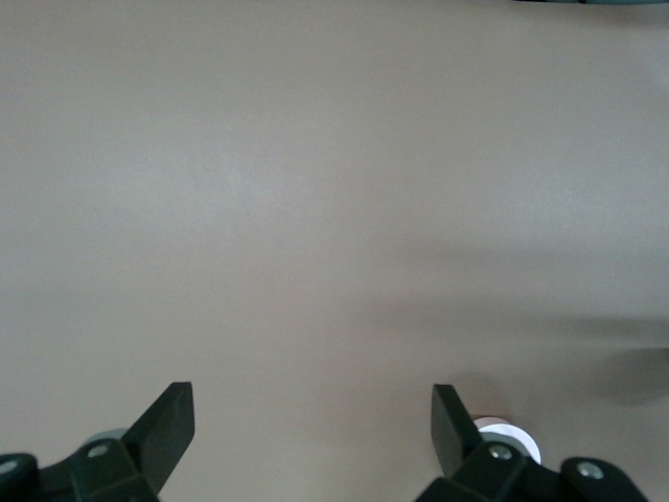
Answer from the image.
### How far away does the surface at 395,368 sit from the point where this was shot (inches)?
23.9 inches

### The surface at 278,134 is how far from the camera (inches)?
22.8 inches

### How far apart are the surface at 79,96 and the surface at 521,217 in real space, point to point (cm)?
66.0 centimetres

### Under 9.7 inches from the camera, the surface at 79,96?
no

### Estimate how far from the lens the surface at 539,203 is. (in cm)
58.1 centimetres

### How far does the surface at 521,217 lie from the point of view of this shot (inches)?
23.0 inches

